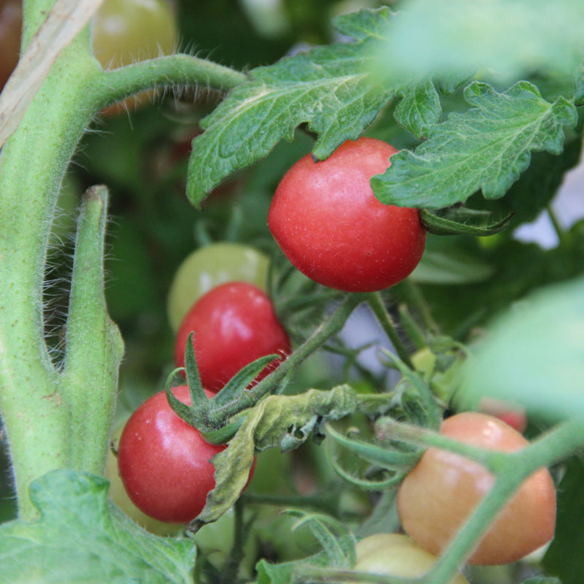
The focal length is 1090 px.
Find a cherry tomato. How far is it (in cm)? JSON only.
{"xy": [466, 489], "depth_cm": 18.9}
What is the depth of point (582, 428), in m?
0.160
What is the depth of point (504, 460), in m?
0.161
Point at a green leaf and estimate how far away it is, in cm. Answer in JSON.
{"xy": [292, 105], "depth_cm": 20.5}
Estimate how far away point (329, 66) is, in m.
0.212
